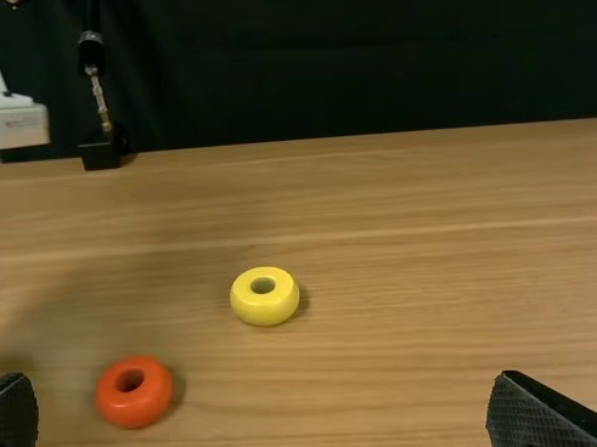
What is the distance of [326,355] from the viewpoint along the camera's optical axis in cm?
30.3

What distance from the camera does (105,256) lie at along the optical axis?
40.8 centimetres

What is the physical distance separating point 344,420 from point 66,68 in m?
0.619

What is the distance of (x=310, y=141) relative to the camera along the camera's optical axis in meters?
0.606

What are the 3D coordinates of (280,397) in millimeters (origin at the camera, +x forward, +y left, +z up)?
(276, 11, -103)

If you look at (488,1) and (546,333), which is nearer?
(546,333)

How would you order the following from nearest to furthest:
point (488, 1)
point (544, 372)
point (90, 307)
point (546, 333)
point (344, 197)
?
1. point (544, 372)
2. point (546, 333)
3. point (90, 307)
4. point (344, 197)
5. point (488, 1)

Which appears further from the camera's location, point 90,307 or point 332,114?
point 332,114

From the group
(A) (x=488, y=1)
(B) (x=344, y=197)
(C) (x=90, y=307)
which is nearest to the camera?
(C) (x=90, y=307)

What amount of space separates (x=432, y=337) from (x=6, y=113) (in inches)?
11.66

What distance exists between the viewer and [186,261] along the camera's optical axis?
39.7 cm

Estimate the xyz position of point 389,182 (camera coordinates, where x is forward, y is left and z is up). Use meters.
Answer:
(0.498, -0.093, 0.042)

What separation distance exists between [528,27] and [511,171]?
266 millimetres

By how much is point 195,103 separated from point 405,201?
375 mm

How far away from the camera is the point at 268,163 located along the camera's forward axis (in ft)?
1.831

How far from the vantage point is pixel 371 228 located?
0.426 metres

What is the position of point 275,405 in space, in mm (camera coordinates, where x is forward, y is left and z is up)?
(271, 13, -105)

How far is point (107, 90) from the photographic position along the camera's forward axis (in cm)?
67.2

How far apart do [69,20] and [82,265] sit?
1.305 ft

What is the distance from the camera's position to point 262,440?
25.2 cm

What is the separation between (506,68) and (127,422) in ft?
2.151

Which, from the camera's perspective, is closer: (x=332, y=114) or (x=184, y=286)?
(x=184, y=286)

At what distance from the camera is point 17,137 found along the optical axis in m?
0.271
